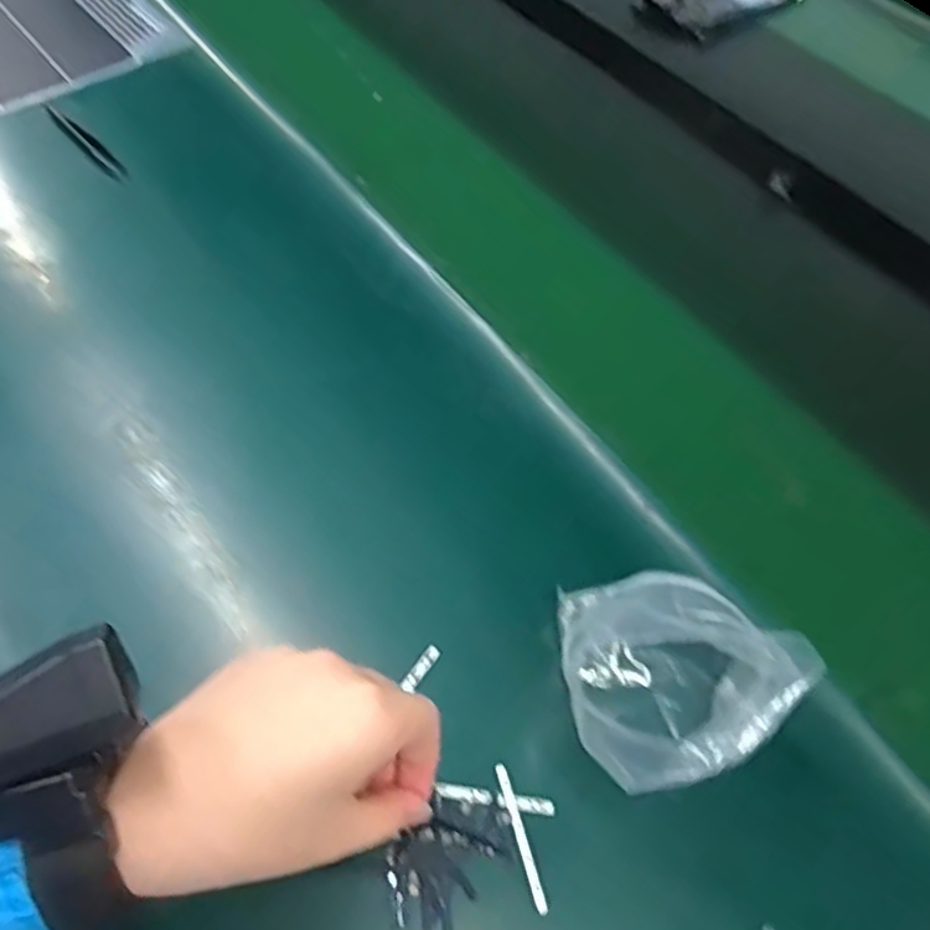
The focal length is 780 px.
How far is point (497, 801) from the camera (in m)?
0.352
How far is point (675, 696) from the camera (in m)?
0.308
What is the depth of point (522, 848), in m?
0.344
